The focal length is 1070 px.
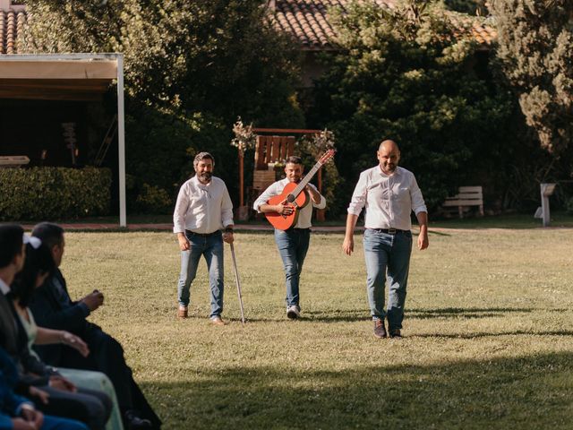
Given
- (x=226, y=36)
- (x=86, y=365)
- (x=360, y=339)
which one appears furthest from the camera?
(x=226, y=36)

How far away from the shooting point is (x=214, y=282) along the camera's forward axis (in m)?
11.5

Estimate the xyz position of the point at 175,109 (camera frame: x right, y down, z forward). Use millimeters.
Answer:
(-2641, -2513, 25641)

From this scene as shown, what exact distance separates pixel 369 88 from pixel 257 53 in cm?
342

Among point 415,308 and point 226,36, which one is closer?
point 415,308

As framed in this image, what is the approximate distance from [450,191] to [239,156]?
20.0 feet

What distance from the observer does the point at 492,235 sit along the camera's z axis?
2291 cm

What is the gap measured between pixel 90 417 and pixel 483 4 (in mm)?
32608

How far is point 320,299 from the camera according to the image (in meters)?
13.5

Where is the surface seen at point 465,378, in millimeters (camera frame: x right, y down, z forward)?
(1446, 1322, 8688)

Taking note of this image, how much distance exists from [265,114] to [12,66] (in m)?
7.53

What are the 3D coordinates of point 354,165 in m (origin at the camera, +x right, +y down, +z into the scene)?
(1.74, -1.26, 27.23)

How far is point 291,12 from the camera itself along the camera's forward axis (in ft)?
103

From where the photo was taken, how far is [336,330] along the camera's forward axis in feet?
36.4

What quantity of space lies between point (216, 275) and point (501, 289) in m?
4.76

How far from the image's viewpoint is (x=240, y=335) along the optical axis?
35.1 feet

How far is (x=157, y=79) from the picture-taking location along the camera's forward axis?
2552 cm

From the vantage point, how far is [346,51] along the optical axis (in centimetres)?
2852

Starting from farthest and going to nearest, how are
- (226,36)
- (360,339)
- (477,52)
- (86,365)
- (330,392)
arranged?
(477,52) > (226,36) > (360,339) > (330,392) > (86,365)

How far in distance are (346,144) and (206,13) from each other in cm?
504

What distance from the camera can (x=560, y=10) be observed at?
2758 cm

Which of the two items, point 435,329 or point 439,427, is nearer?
point 439,427

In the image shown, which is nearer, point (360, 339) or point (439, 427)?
point (439, 427)
